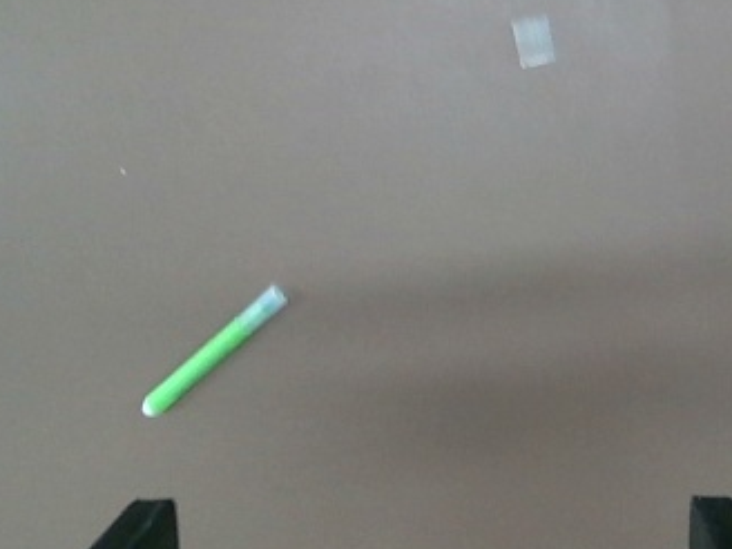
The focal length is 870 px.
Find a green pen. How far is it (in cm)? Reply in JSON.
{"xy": [219, 347], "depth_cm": 61.3}
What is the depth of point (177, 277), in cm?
61.6
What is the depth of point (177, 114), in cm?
60.5
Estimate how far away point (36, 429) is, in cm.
63.2
